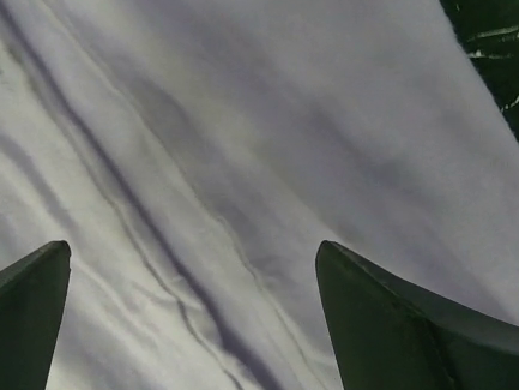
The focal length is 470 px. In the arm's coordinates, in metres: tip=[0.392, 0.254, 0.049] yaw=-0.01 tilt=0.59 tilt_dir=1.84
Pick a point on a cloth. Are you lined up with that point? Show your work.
Cloth: pixel (200, 89)
Going straight down, the gripper lands at: (206, 217)
Error right in the image ~ -0.001 m
Error up in the image ~ 0.048 m
Image right, in the arm's axes = (cos(yaw), sin(yaw)) = (cos(-0.01), sin(-0.01)) = (1.000, -0.010)
Image up, in the arm's axes = (-sin(yaw), cos(yaw)) = (0.010, 1.000)
Move = error right * image right + error up * image up = -0.001 * (1.000, -0.010) + 0.048 * (0.010, 1.000) = (-0.001, 0.048) m
New position = tip + move = (0.392, 0.254) + (-0.001, 0.048) = (0.391, 0.302) m
Distance to move = sqrt((-0.001)**2 + 0.048**2) = 0.048 m
Lined up (within 0.02 m)? 0.048 >= 0.02, so no
